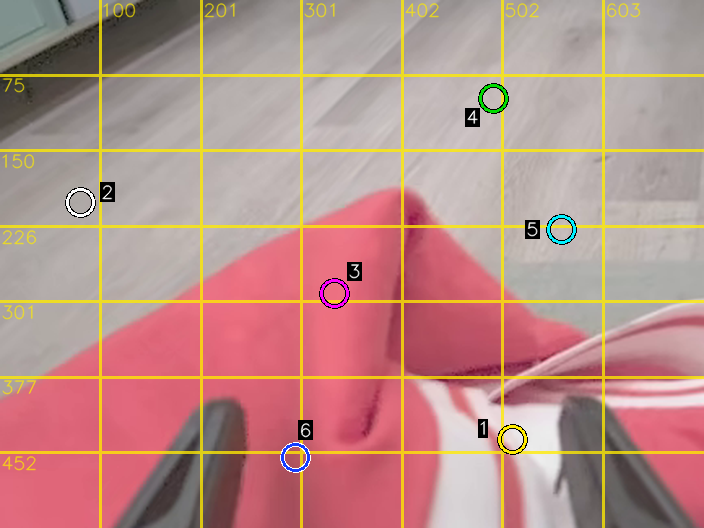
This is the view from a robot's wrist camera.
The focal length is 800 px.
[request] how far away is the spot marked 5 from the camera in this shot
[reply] About 109.3 cm from the camera.
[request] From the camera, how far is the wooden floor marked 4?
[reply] Roughly 156.7 cm from the viewpoint.
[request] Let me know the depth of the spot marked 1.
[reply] The camera is 11.9 cm from the spot marked 1.
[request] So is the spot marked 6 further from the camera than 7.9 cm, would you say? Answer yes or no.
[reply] Yes
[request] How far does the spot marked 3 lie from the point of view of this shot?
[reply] Depth: 13.5 cm.
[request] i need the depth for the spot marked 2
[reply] Estimated at 149.2 cm.
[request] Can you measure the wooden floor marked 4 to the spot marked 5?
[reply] They're about 54.5 cm apart.
